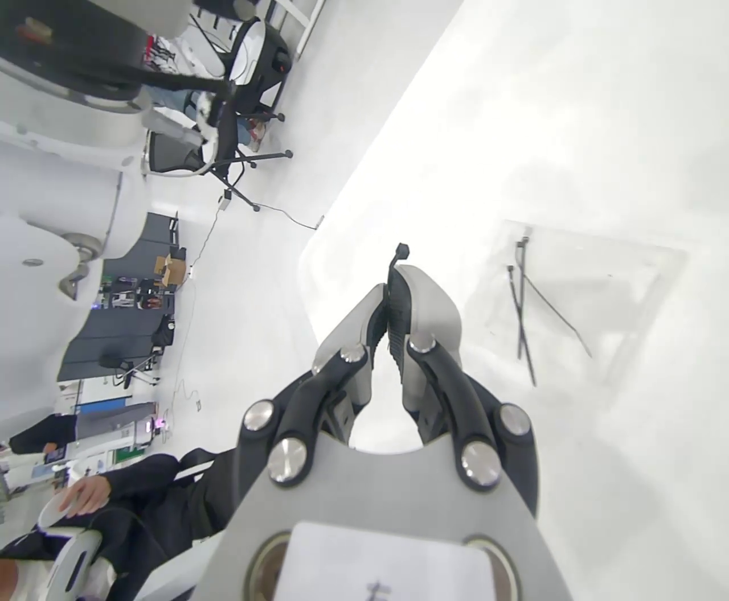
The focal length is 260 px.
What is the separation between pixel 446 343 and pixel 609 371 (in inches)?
5.55

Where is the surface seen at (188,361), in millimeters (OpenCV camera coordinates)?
(-2370, 956, 3033)

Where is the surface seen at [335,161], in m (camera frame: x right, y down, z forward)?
(-0.319, -0.755, 1.593)

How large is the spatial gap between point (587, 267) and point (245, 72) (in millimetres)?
2772

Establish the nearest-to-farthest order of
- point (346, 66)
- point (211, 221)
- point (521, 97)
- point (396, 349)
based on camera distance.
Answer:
point (396, 349), point (521, 97), point (346, 66), point (211, 221)

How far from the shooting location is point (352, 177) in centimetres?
36.2

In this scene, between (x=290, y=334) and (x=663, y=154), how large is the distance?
184.2 cm

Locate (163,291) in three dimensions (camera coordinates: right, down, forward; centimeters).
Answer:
(-312.3, 13.9, 355.1)

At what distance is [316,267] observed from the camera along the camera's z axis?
0.40 meters

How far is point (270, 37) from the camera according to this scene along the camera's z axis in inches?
76.43

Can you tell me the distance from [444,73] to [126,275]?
4.55m

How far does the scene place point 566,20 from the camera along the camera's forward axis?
203mm

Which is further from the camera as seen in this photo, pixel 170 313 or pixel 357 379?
pixel 170 313

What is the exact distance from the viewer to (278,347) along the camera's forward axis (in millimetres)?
1809

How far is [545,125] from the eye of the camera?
0.20 meters

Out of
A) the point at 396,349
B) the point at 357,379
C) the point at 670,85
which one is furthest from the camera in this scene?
the point at 670,85

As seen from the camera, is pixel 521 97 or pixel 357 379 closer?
pixel 357 379

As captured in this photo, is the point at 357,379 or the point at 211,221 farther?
the point at 211,221

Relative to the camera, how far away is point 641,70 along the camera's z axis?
0.553ft

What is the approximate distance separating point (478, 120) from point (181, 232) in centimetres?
484.2

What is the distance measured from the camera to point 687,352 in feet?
0.47

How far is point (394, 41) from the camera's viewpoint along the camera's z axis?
135.3 cm

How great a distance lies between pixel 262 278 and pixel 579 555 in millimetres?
2242
